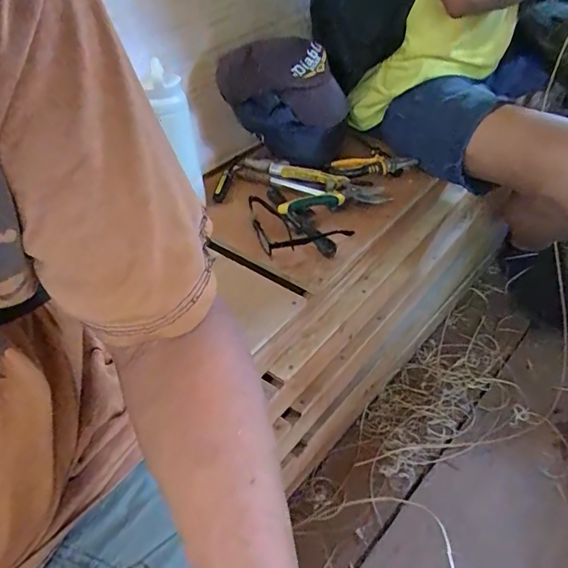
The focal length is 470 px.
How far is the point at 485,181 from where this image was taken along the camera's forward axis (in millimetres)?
809

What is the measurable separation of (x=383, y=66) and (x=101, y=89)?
0.761 metres

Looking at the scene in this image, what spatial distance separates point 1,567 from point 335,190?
0.633 metres

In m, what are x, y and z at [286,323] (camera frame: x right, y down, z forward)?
(0.003, 0.054, 0.641)

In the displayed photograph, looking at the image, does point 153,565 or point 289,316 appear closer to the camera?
point 153,565

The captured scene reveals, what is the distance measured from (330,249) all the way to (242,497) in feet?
1.682

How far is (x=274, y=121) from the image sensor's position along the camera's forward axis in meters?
0.855

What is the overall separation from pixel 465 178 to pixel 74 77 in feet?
2.499

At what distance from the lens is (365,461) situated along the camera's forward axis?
0.792 metres

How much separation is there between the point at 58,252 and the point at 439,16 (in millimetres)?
747

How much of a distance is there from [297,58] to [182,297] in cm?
68.2

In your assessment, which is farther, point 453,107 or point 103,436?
point 453,107

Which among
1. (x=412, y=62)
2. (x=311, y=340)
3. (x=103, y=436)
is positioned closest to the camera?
(x=103, y=436)

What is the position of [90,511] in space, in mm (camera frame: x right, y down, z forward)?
(-131, 154, 320)

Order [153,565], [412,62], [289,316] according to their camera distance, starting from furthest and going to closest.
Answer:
1. [412,62]
2. [289,316]
3. [153,565]

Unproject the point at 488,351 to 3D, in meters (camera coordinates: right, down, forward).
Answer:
(0.412, 0.137, 0.947)

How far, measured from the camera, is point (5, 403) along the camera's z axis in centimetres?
26.7

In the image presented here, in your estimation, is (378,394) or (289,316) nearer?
(289,316)

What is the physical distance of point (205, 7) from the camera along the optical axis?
0.923 m

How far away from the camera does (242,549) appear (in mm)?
218

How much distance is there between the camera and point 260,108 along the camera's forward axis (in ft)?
2.821

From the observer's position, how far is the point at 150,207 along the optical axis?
0.792ft

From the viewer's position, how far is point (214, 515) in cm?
22.8
